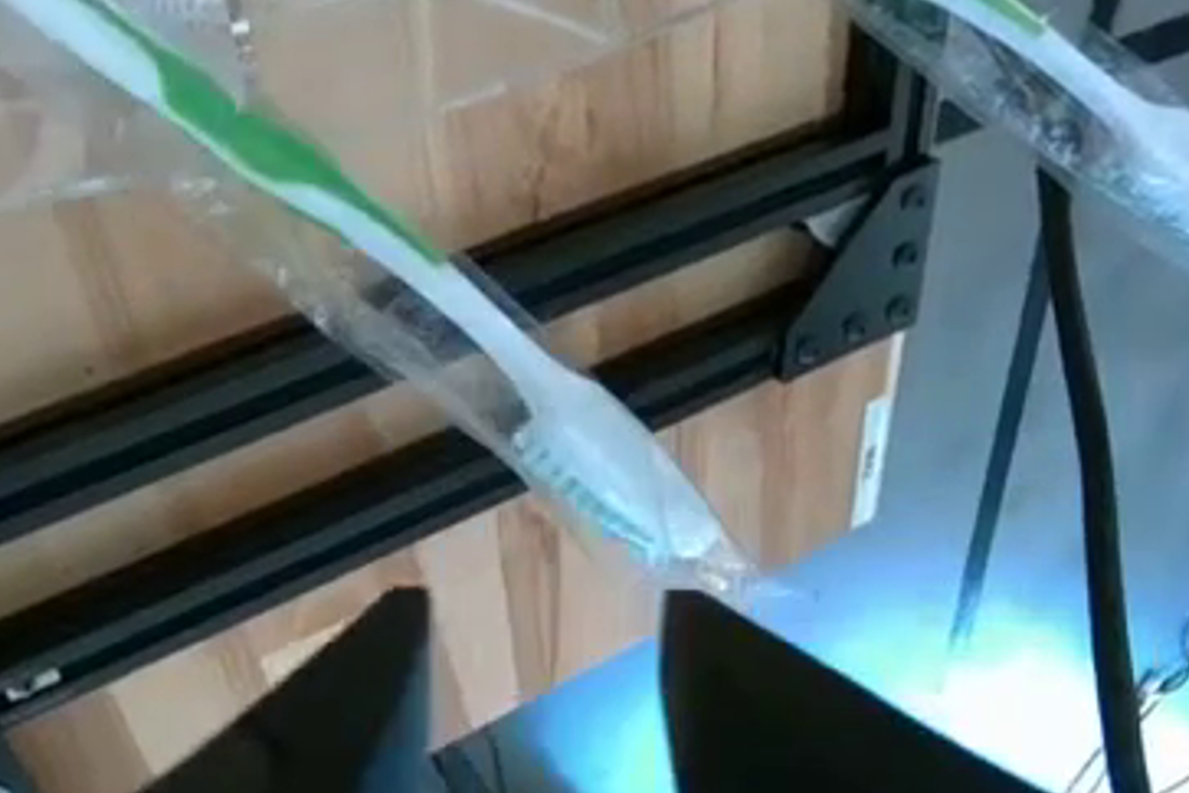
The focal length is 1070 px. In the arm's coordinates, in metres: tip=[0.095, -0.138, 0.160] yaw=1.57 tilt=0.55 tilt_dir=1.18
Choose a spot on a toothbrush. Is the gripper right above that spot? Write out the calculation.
Toothbrush: pixel (178, 90)
Spot straight below the gripper: (112, 173)
Offset right in the image: about -0.004 m
Offset up in the image: about 0.034 m
Image right, in the arm's axes = (cos(yaw), sin(yaw)) = (cos(1.57), sin(1.57)) = (0.001, 1.000)
Image up, in the arm's axes = (-sin(yaw), cos(yaw)) = (-1.000, 0.001)
Move = offset right * image right + offset up * image up = -0.004 * (0.001, 1.000) + 0.034 * (-1.000, 0.001) = (-0.034, -0.004) m
Goal = tip + move = (0.095, -0.138) + (-0.034, -0.004) = (0.061, -0.142) m
Length of the move = sqrt((-0.034)^2 + (-0.004)^2) = 0.034 m
Lined up (within 0.02 m)? 0.034 >= 0.02, so no
